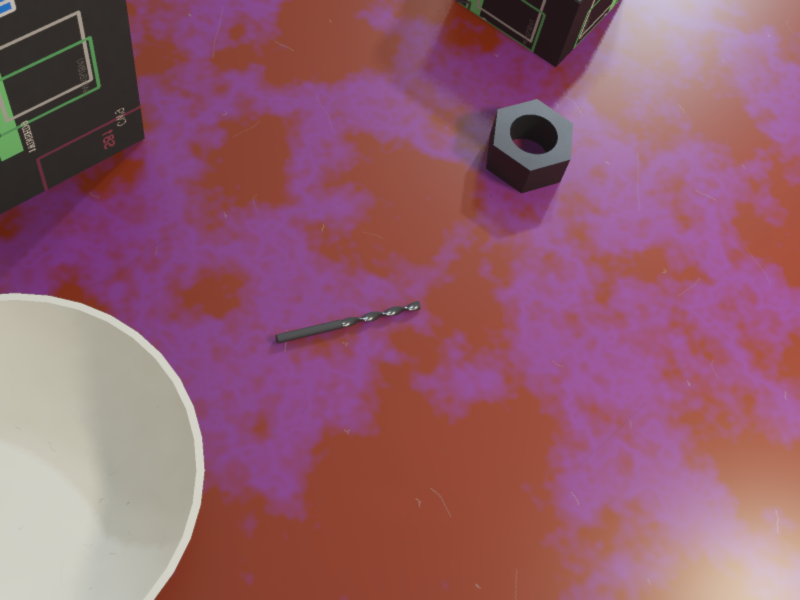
is the surface at (607,565) behind the nut located at (536,130) depth-wise
Format: JSON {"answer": false}
I'm trying to figure out how much farther back the surface at (139,62) is than the surface at (37,7). Any idea (centimetres)? Format: JSON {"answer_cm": 13.5}
I need to know if the surface at (78,394) is closer than 20 centimetres to the camera. Format: JSON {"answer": false}
Depth estimate for the surface at (331,305), please. [centimetres] Format: JSON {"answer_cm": 50.4}
Find out if the surface at (601,575) is farther than 70 centimetres from the camera
Format: JSON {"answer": false}
